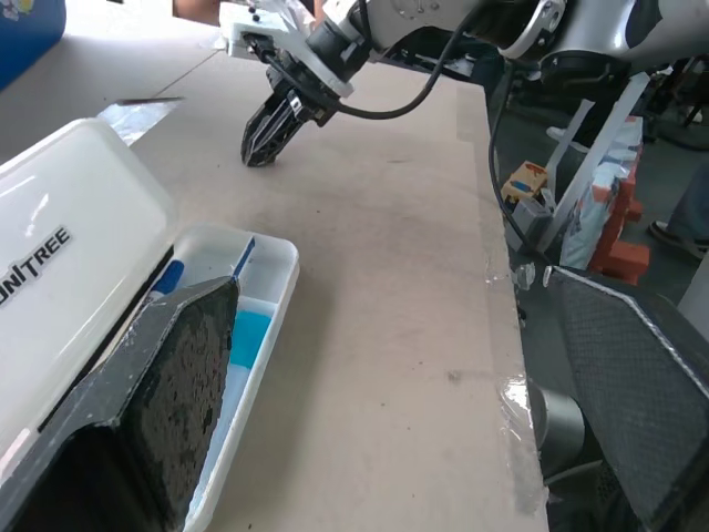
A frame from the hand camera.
The depth at the surface at (152, 143) is 386 millimeters.
From where the picture was taken, the surface at (543, 484) is about 222 millimeters away.
For the surface at (490, 458) versus the surface at (666, 439), closer to the camera is the surface at (666, 439).
Straight-line distance, the surface at (152, 143) to the surface at (541, 37): 326 millimeters.
The surface at (399, 253) sits 338 millimeters from the camera.
The surface at (541, 37) has a depth from the camera of 303 millimeters.
